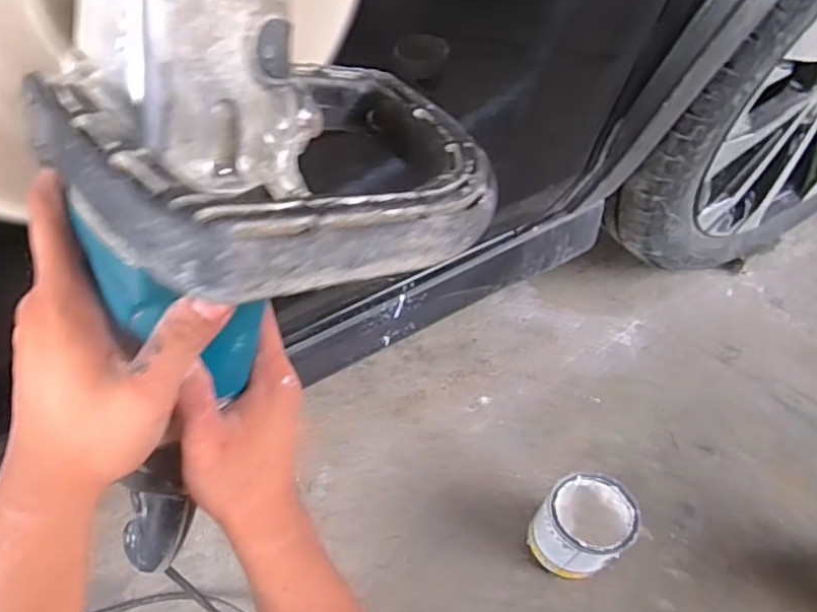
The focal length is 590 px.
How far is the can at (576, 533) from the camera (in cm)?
71.6
